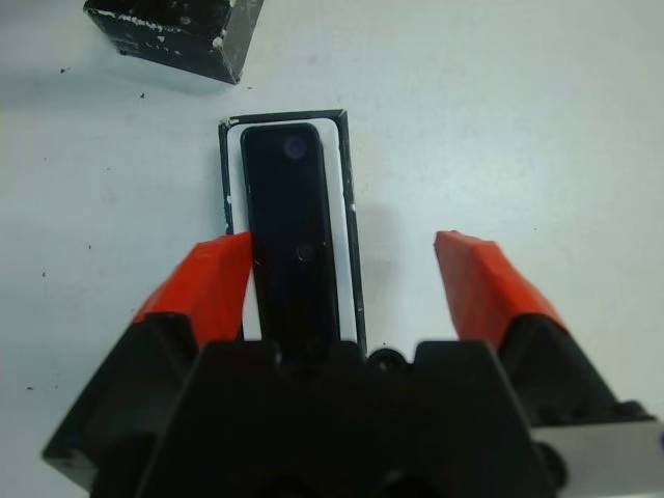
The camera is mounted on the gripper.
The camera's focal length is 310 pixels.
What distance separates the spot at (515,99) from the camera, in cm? 15.2 cm.
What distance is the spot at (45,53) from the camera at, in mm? 134 mm.
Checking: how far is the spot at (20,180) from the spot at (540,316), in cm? 20.4 cm.
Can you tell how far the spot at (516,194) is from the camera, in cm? 15.1 cm.
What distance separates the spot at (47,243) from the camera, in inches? 5.2 in.
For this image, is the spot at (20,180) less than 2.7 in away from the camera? No.
